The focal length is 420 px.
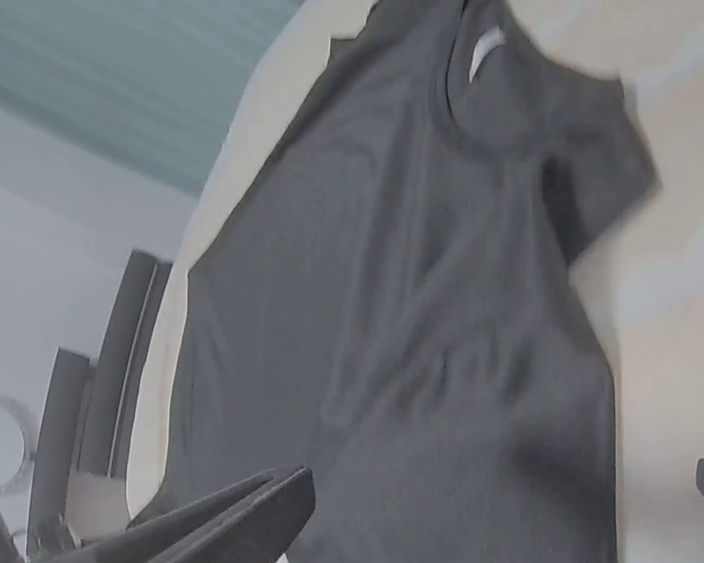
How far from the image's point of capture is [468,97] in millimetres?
204

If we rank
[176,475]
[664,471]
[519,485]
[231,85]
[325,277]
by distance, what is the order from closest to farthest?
1. [664,471]
2. [519,485]
3. [325,277]
4. [176,475]
5. [231,85]

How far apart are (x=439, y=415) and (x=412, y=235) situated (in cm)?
8.9

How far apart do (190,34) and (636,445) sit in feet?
7.030

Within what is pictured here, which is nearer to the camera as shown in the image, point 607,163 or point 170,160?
point 607,163

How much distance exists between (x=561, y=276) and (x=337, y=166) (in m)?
0.238

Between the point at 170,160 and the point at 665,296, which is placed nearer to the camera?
the point at 665,296

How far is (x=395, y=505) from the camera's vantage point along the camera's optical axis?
0.155m

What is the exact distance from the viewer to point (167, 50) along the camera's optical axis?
5.963ft

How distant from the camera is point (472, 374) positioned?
143 mm

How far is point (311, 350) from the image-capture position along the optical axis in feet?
0.861

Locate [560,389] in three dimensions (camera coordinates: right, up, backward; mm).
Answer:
(59, -32, -111)

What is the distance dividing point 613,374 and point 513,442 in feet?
0.121

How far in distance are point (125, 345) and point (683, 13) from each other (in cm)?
249.5

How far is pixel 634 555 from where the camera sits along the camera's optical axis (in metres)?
0.081

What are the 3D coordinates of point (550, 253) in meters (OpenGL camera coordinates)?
(0.065, 0.009, -0.129)

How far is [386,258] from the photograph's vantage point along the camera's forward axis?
222 mm

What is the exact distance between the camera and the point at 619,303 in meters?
0.108

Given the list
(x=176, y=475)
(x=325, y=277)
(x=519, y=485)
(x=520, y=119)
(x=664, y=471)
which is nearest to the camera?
(x=664, y=471)

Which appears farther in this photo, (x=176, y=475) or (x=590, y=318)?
(x=176, y=475)

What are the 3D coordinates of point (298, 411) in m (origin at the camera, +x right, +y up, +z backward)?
(-0.034, -0.076, -0.255)

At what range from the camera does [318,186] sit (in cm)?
35.0

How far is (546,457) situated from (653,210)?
8.3cm
